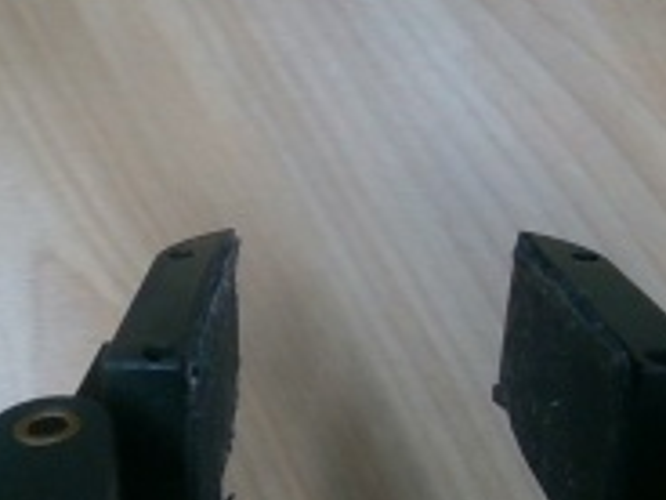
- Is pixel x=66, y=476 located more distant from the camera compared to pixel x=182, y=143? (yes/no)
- No
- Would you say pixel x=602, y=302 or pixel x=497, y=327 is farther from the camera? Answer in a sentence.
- In this photo, of pixel x=602, y=302 and pixel x=497, y=327, the more distant one is pixel x=497, y=327.
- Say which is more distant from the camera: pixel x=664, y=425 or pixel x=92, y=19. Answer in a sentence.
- In terms of distance to the camera, between pixel x=664, y=425 and pixel x=92, y=19 the larger belongs to pixel x=92, y=19.
